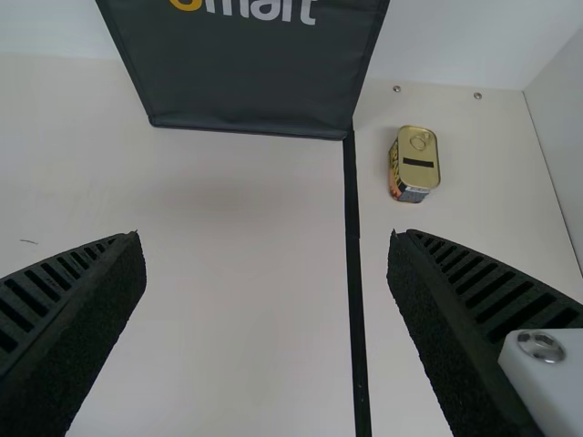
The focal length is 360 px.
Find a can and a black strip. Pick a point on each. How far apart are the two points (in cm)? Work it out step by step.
Can: at (414, 161), depth ≈ 47.9 cm
Black strip: at (349, 146), depth ≈ 54.0 cm
Offset in the image plane ≈ 8.4 cm
Depth offset = 54.0 − 47.9 = 6.1 cm
Straight-line distance = √(offset in the image plane² + depth offset²) = √(8.4² + 6.1²) = 10.4 cm
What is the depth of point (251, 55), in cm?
41.5
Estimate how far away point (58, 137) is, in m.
0.510
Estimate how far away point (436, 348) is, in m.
0.080
